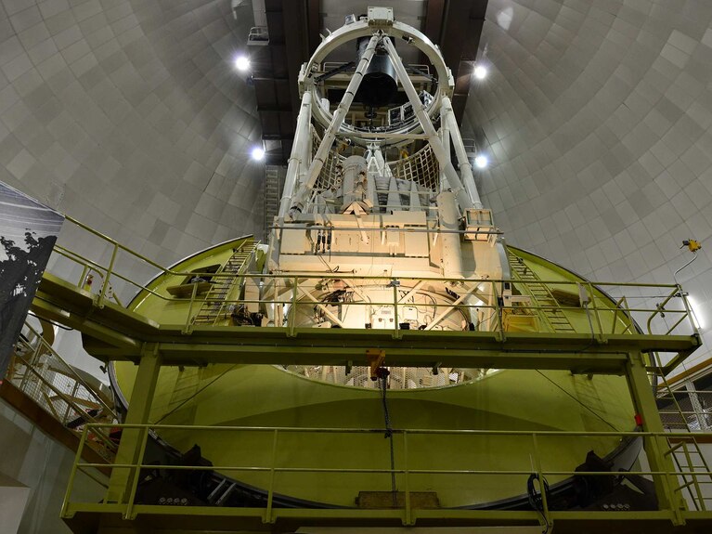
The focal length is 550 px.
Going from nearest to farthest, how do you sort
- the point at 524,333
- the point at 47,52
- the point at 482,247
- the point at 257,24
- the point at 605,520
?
the point at 605,520, the point at 524,333, the point at 482,247, the point at 47,52, the point at 257,24

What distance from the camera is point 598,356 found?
365 inches

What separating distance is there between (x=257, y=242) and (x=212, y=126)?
11.6 metres

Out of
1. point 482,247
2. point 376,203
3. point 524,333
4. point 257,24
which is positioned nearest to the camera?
point 524,333

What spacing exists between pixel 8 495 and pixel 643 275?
20.4 meters

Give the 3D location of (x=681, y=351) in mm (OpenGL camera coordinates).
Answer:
(5578, -1446, -9263)

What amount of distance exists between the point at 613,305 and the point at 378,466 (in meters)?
7.62

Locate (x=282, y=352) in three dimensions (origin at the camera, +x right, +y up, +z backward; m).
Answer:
(-1.20, -1.40, -9.04)

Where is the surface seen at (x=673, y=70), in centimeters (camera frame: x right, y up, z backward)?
(1146, 710, -1953)

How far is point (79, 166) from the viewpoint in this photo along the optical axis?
20.3m

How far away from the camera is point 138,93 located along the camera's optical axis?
22.1 m

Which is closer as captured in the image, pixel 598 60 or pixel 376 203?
pixel 376 203

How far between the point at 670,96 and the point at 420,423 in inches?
676

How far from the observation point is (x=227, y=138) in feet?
82.8

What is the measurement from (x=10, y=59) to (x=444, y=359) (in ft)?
57.2

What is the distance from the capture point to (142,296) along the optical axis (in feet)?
43.6

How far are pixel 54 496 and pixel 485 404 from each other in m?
8.46

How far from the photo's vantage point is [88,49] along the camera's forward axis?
20137 millimetres

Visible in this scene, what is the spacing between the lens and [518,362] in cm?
913

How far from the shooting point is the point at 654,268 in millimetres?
20261

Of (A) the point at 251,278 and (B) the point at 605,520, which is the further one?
(A) the point at 251,278

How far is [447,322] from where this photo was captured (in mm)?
12071

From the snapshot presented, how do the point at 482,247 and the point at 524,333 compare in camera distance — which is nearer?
the point at 524,333
